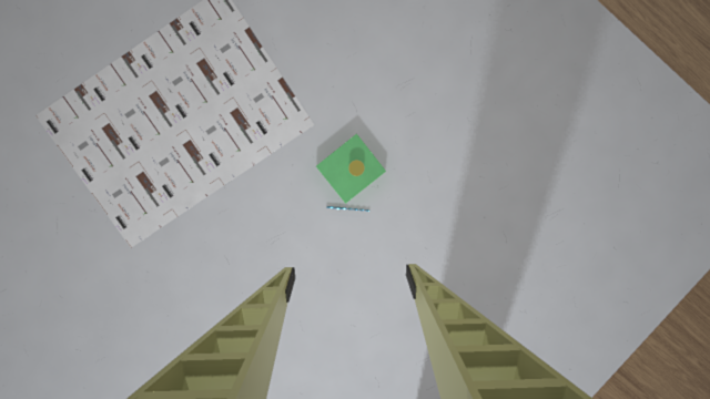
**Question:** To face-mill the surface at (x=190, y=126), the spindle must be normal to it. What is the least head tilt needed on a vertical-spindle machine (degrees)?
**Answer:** 0

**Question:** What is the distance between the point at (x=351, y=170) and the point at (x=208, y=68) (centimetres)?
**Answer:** 23

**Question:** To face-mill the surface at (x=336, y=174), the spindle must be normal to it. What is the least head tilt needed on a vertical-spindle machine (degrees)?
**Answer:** 0

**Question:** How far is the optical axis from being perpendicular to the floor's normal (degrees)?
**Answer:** 87

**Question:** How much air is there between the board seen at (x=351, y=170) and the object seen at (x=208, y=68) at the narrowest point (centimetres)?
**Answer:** 4

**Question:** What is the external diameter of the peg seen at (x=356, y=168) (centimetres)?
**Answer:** 2

